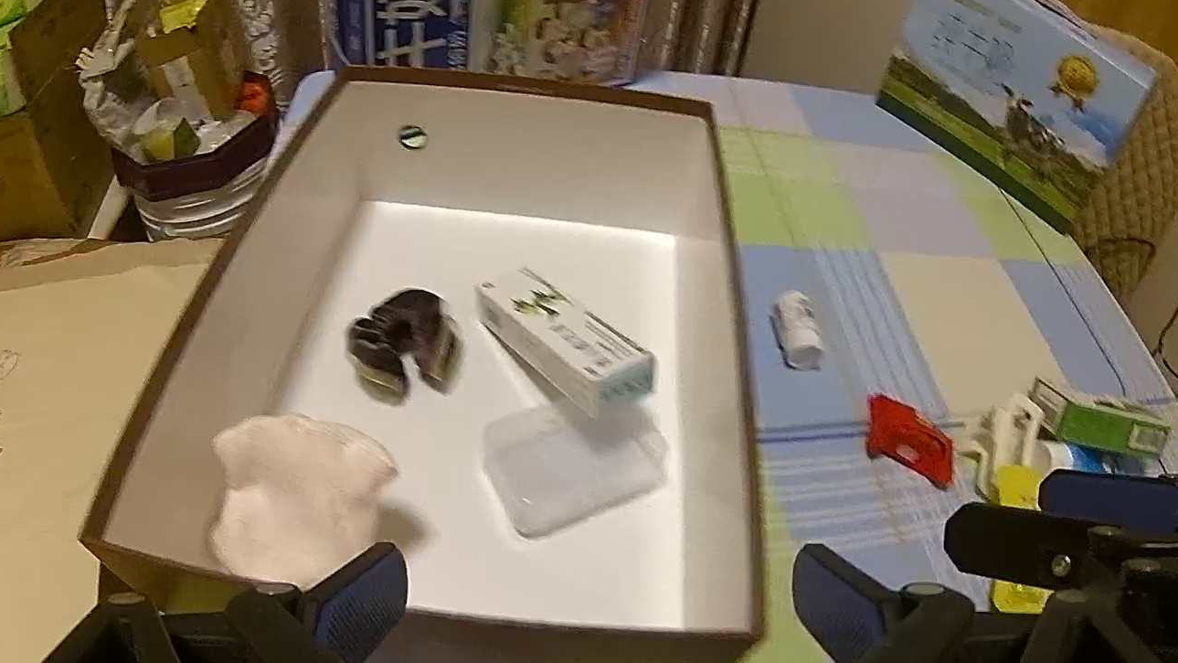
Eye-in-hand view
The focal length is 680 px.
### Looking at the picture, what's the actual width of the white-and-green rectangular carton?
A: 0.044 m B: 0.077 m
A

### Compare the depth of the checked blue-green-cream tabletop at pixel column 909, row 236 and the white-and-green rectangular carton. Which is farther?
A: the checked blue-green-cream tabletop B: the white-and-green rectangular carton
A

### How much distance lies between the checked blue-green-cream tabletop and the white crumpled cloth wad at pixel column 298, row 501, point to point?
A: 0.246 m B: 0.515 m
B

